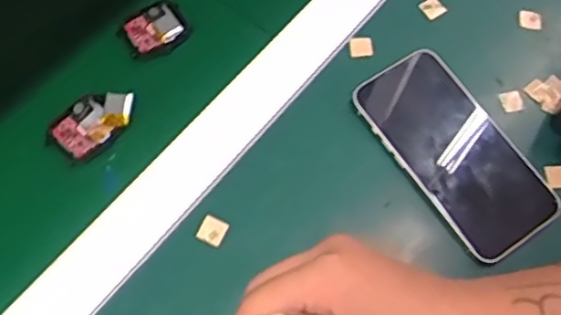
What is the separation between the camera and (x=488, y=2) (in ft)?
1.608

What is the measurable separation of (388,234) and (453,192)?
5.1cm

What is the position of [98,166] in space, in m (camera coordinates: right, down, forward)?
(-0.120, 0.006, 0.435)

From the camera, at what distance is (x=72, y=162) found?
0.432 m

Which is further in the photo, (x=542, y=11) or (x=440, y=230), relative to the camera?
(x=542, y=11)

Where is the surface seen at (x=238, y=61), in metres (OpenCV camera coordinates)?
(-0.030, -0.068, 0.463)

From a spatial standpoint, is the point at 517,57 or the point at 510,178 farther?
the point at 517,57

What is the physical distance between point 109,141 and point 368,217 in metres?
0.177

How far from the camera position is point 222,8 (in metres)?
0.478

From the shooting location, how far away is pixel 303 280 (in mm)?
307

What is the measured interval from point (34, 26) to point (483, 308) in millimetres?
562

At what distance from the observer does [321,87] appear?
0.451m

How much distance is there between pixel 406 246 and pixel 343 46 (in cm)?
15.2

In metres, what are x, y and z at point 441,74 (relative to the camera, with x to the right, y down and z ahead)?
(0.112, -0.058, 0.449)

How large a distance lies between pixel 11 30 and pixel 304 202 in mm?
424

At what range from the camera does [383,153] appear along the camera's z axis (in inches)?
17.09

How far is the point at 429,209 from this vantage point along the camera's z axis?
1.370 feet

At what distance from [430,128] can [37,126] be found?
259 millimetres

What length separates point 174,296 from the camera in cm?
40.0

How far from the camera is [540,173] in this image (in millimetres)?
430
